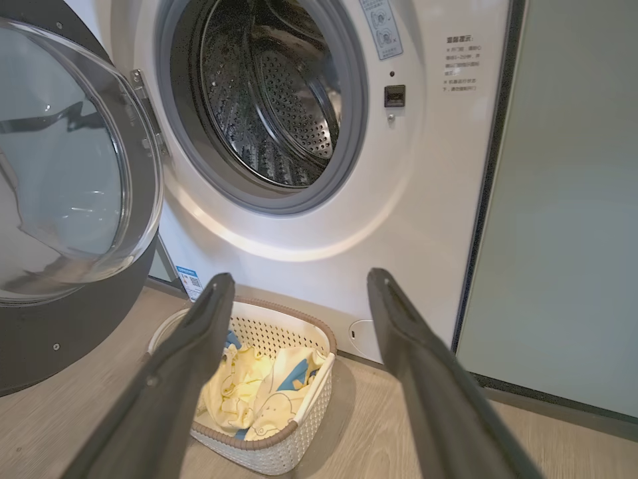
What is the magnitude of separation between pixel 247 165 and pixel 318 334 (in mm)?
315

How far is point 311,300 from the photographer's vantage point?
579 millimetres

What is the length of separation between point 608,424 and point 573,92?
19.01 inches

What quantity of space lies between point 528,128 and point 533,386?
377 millimetres

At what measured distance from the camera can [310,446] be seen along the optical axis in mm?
509

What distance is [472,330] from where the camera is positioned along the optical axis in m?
0.461

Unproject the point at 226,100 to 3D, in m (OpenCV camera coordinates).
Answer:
(-0.162, -0.243, 0.561)

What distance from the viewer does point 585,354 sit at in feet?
1.334

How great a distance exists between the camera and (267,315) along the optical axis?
599 mm

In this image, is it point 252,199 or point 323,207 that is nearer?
point 323,207

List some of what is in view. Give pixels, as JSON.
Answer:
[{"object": "drum", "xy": [270, 100]}]

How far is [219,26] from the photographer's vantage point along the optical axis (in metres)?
0.471

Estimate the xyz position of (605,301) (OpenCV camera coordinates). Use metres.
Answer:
(0.312, 0.068, 0.358)

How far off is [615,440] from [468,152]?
0.513 m

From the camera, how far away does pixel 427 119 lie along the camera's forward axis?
0.331 metres

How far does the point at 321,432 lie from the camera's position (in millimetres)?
527

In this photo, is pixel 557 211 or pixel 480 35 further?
pixel 557 211

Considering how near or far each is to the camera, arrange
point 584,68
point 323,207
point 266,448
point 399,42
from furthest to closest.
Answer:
point 323,207, point 266,448, point 399,42, point 584,68
